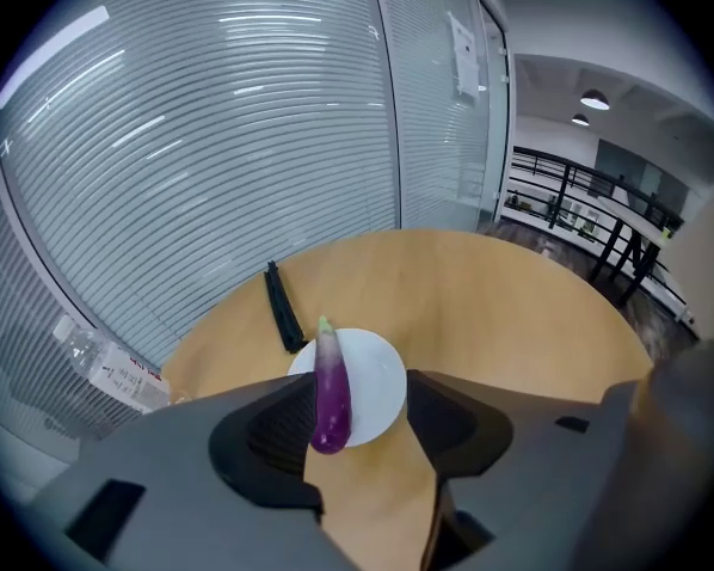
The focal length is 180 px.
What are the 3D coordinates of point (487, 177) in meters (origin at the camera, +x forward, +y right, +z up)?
(1.217, 1.136, 0.941)

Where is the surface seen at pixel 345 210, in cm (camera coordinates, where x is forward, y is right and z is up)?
(56.4, -3.8, 24.5)

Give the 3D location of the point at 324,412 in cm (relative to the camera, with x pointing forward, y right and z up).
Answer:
(16.0, -3.4, -12.9)

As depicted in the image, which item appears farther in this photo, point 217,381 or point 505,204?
point 505,204

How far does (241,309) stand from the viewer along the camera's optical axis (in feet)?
1.20

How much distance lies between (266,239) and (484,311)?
1.687 feet

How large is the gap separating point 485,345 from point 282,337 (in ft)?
1.00

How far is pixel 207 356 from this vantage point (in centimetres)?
28.2

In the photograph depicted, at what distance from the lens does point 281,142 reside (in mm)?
348

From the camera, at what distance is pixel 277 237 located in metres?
0.46

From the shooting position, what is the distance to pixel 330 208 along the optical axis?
20.66 inches

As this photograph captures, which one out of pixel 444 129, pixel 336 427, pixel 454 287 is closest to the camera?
pixel 336 427

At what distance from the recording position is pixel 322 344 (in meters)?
0.23

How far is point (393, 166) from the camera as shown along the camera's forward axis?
0.60 meters

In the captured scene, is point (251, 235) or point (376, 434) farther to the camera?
point (251, 235)

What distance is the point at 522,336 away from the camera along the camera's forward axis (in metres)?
0.21

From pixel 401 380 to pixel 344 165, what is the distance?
22.08 inches

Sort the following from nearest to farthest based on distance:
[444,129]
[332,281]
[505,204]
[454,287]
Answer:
1. [454,287]
2. [332,281]
3. [444,129]
4. [505,204]

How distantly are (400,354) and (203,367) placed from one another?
0.35 metres

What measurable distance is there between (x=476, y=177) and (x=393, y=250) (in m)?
1.22

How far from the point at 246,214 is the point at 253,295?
198mm

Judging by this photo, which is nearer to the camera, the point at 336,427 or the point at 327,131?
the point at 336,427

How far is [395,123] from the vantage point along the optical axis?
490mm
